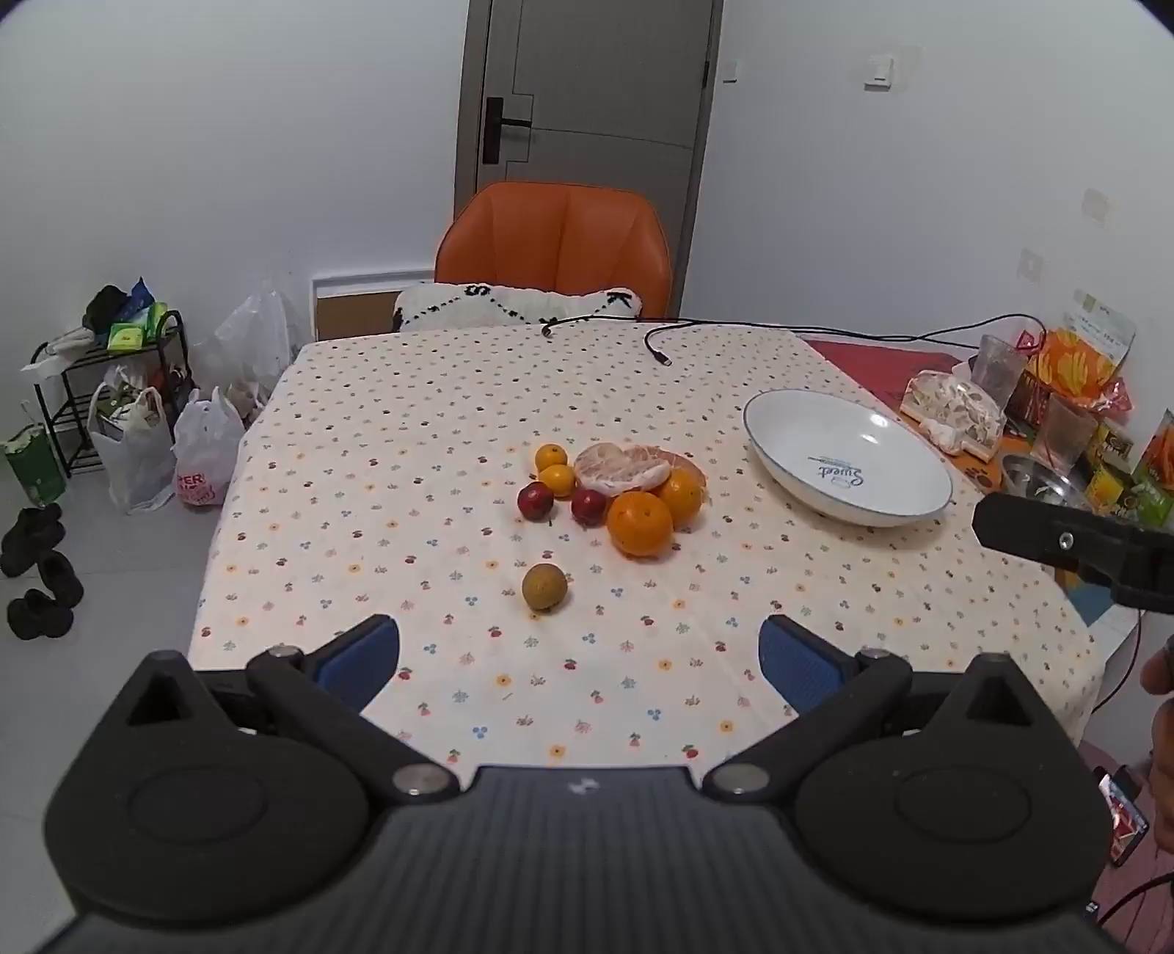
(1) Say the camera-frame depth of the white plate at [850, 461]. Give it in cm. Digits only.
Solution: 48.6
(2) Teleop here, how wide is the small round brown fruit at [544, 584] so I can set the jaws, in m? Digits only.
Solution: 0.027
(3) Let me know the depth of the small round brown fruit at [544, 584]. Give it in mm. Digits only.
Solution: 309
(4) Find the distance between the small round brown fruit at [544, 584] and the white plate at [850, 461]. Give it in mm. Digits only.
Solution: 342
